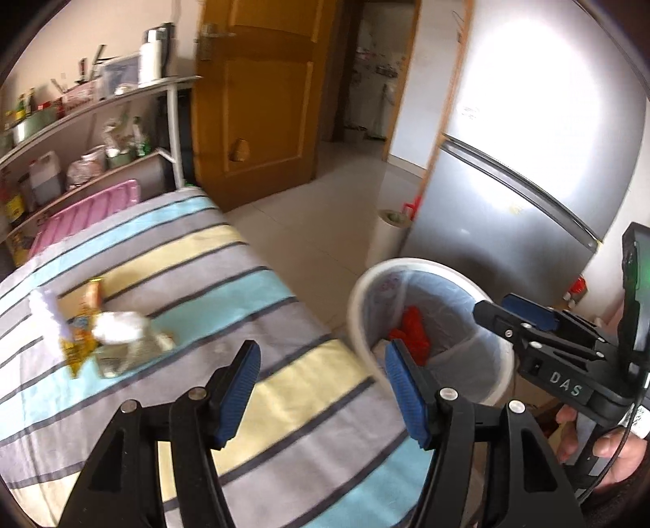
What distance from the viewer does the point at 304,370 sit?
182 mm

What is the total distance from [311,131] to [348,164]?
0.782 m

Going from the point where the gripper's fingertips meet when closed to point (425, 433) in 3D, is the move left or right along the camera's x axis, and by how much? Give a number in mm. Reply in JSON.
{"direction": "right", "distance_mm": 32}

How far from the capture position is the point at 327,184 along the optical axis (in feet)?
5.341

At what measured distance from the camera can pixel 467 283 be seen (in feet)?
1.122

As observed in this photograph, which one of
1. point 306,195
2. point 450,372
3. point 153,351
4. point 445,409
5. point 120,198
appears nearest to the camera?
point 445,409

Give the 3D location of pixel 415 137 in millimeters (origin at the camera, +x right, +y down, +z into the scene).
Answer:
(873, -1318, 1935)

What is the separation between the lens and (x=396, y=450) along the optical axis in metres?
0.141

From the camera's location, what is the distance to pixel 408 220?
0.909m

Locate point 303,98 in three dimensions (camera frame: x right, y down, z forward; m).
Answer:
(-0.097, -0.986, 1.109)

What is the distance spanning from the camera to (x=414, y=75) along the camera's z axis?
1566 mm

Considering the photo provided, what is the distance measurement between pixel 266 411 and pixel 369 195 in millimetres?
1633

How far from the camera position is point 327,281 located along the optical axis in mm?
983

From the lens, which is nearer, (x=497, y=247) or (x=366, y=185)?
(x=497, y=247)

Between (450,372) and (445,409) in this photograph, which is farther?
(450,372)

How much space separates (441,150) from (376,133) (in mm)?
3027

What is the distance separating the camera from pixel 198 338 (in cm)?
18.5

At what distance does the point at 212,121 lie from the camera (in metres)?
0.856

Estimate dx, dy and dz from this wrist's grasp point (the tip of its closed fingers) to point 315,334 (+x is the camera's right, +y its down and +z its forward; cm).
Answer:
(-0.4, 1.2, 7.6)

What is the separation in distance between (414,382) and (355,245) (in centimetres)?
111.8

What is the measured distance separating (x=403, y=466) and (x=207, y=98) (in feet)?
3.975

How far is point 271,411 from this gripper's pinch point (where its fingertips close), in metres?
0.071

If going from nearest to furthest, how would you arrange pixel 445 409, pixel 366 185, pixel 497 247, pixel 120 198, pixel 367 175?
pixel 445 409 → pixel 497 247 → pixel 120 198 → pixel 366 185 → pixel 367 175

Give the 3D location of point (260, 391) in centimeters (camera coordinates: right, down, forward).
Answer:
(-4.4, 8.1, 16.4)

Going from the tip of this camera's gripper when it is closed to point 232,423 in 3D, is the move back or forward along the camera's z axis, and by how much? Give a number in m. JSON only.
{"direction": "back", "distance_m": 0.059}

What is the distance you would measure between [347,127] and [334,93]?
0.514 metres

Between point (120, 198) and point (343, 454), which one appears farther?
point (120, 198)
